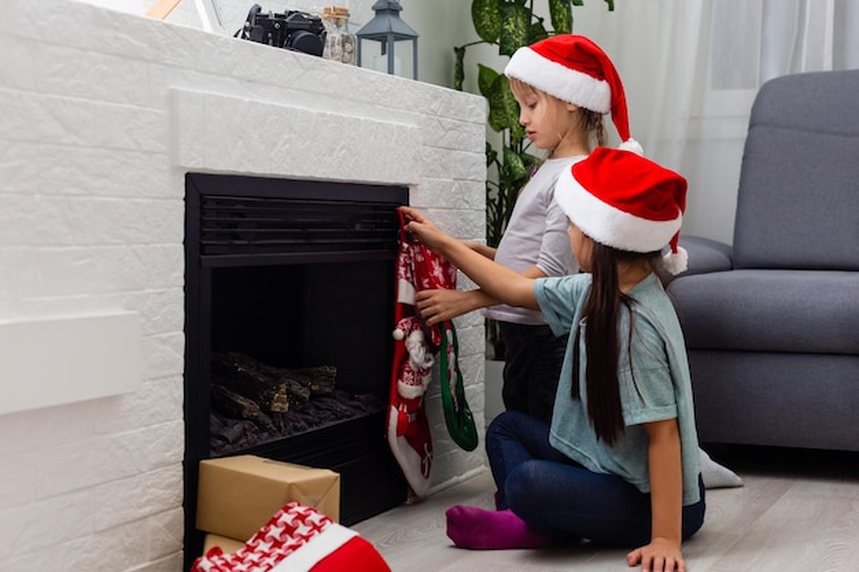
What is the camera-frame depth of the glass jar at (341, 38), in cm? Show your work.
Opposite edges: (338, 6), (340, 62)
True span parallel to the image plane ≈ 12.0 cm
Span in pixels = √((340 − 338)² + (62 − 6)²) = 56 px
Focal length ≈ 1100 px
Depth = focal length × true span ÷ span in pixels = 1100 × 12.0 ÷ 56 = 235.7 cm
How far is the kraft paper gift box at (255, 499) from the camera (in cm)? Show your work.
Opposite edges: (196, 497), (340, 497)
True span parallel to the image plane ≈ 23.7 cm
Span in pixels = 340 − 196 = 144 px
Depth = focal length × true span ÷ span in pixels = 1100 × 23.7 ÷ 144 = 181.0 cm
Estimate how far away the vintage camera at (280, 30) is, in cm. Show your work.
Opposite edges: (245, 20), (326, 38)
True span parallel to the image plane ≈ 16.4 cm
Span in pixels = √((326 − 245)² + (38 − 20)²) = 83 px
Depth = focal length × true span ÷ span in pixels = 1100 × 16.4 ÷ 83 = 217.3 cm
